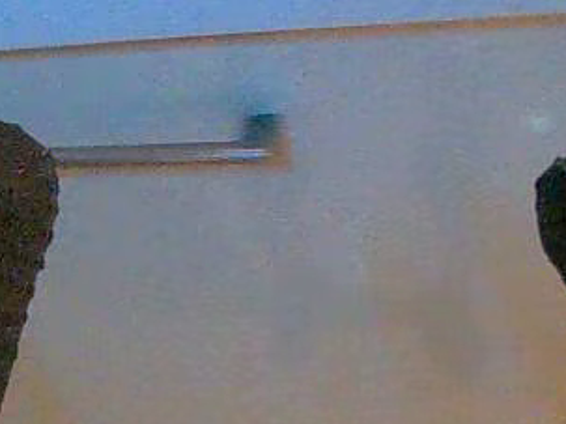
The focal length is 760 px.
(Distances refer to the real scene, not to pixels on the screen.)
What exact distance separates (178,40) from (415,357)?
0.201 meters

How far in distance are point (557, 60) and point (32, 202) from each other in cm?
24.5

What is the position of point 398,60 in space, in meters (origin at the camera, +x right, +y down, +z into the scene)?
(0.046, -0.061, 0.296)

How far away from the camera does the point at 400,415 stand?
41.9cm

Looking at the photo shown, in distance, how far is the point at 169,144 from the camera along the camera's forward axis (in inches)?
13.14

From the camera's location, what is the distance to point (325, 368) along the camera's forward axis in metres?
0.408

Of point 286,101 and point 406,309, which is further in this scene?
point 406,309

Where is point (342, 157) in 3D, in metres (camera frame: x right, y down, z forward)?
(0.026, -0.024, 0.329)

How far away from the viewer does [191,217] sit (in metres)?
0.364

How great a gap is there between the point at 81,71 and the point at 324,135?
0.110 m

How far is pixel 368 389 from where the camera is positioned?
41.2cm

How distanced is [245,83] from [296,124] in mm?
28

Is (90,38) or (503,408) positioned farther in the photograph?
(503,408)

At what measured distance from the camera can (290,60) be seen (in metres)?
0.303

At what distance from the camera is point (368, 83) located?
0.304 meters

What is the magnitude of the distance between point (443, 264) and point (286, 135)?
9.6 centimetres

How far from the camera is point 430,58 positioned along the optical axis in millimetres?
293

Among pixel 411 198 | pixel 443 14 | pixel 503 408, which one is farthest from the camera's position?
pixel 503 408

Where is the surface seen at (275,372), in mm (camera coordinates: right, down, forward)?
(-5, 84, 417)

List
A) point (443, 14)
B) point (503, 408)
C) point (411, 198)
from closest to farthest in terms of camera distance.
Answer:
point (443, 14), point (411, 198), point (503, 408)

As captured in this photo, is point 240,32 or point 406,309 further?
point 406,309

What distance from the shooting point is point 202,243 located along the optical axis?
0.373 metres

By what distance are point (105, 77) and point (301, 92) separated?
3.41 inches
